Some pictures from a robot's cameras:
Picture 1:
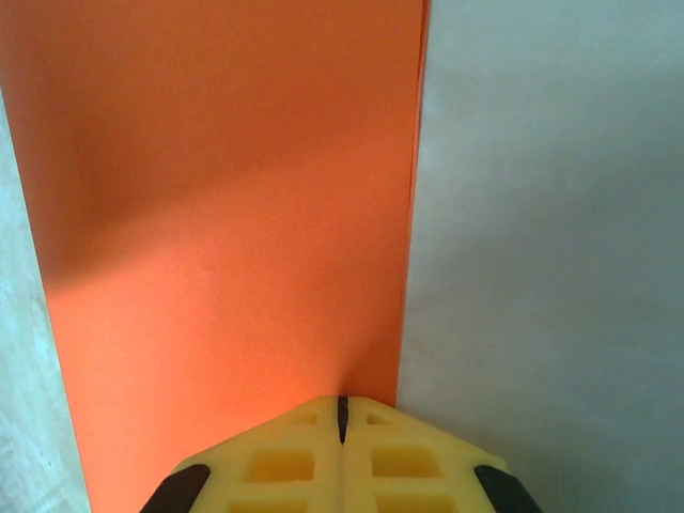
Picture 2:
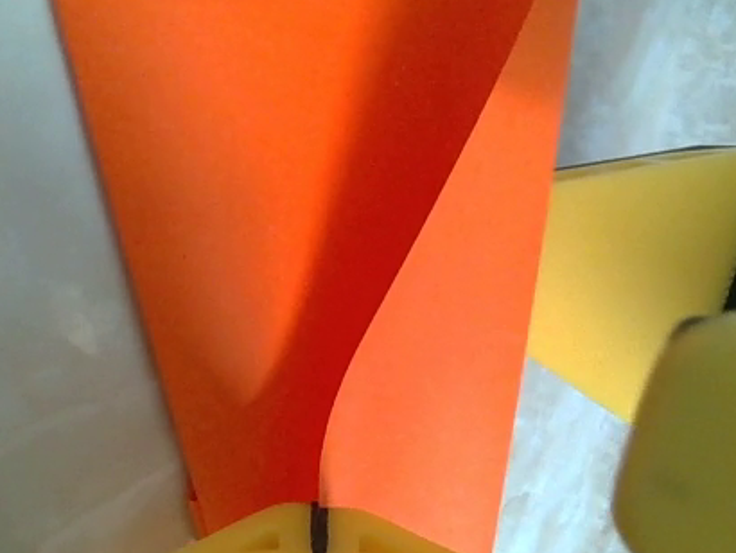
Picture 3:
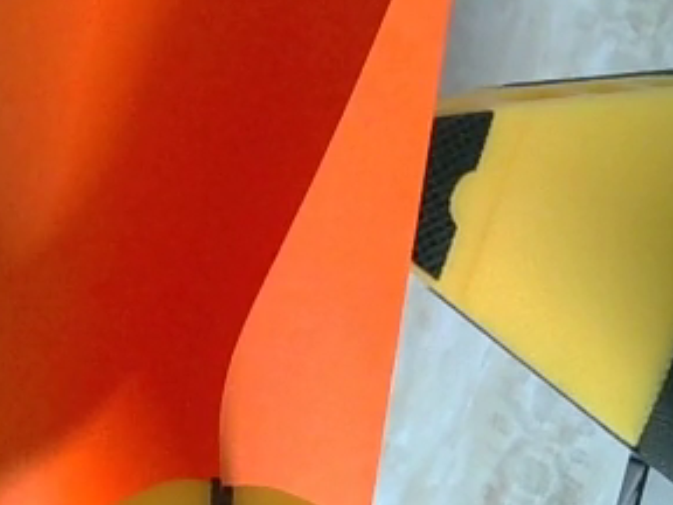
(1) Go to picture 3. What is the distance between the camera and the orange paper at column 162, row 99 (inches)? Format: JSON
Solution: {"result_in": 3.6}
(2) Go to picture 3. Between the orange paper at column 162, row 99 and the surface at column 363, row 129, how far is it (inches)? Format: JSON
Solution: {"result_in": 0.8}
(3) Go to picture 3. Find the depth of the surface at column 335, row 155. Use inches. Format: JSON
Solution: {"result_in": 3.8}
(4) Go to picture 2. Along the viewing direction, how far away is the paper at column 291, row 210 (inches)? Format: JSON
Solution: {"result_in": 3.4}
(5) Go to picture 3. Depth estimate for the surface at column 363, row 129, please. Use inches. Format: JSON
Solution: {"result_in": 3.8}
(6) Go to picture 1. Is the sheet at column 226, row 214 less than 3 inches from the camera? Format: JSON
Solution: {"result": false}
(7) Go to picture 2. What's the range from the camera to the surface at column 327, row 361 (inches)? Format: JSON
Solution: {"result_in": 3.7}
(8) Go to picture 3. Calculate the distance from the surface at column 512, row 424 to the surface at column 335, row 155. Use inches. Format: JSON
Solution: {"result_in": 8.7}
